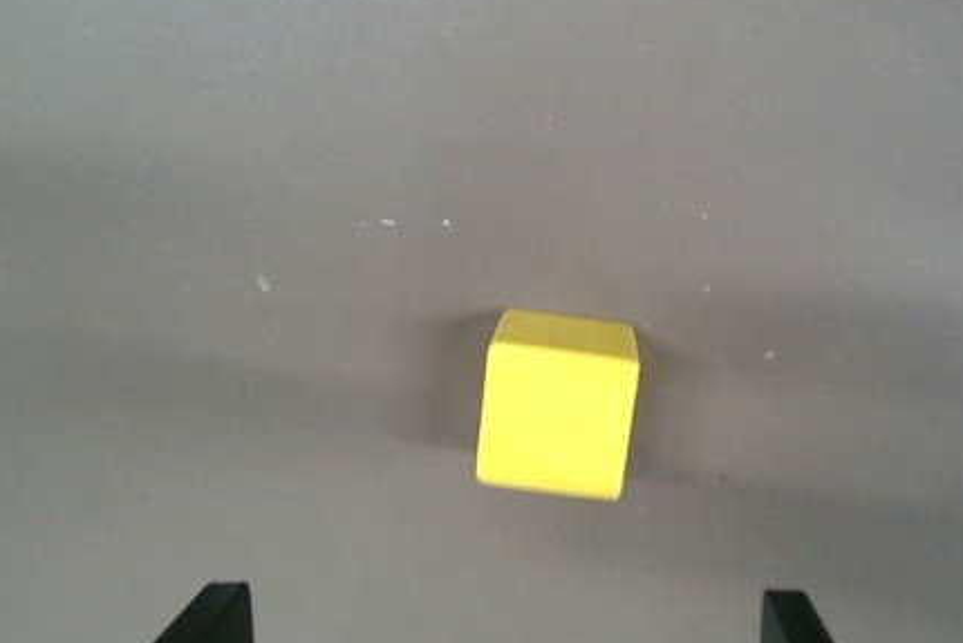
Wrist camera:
To center the block on the tool axis, the gripper moves 8 mm to the right and 9 mm up.
